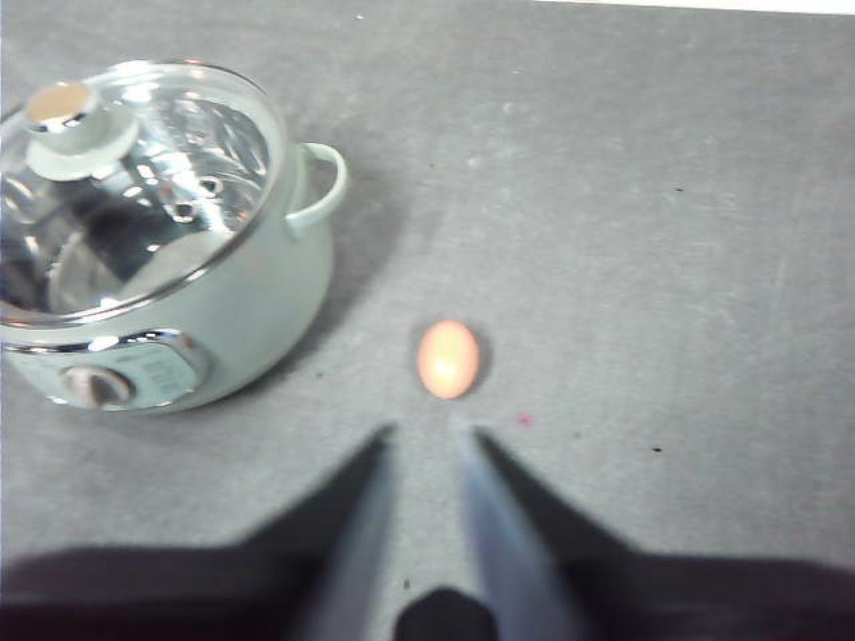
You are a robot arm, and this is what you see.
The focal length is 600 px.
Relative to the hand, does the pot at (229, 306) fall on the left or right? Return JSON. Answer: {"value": "left"}
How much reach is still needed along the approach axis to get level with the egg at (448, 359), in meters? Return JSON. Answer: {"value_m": 0.262}
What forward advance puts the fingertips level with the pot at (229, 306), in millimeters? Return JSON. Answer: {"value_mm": 239}
